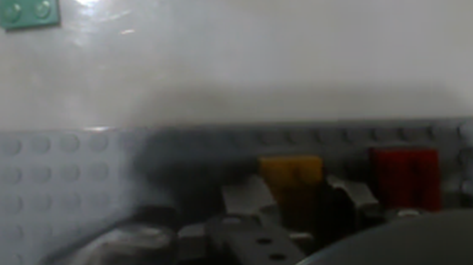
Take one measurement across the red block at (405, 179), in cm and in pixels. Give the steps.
Physical span ≈ 1.8 cm
Edge pixels: (374, 179), (440, 179)
Span in the image = 440 - 374 = 66 px
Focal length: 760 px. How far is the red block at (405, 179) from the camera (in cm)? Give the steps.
Depth = focal length * physical span / span in the image = 760 * 1.8 / 66 = 20.7 cm
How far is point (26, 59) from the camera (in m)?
0.215
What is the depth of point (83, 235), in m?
0.212
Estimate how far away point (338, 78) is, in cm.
21.8
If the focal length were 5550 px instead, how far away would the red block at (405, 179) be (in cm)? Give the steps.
Depth = focal length * physical span / span in the image = 5550 * 1.8 / 66 = 151.4 cm
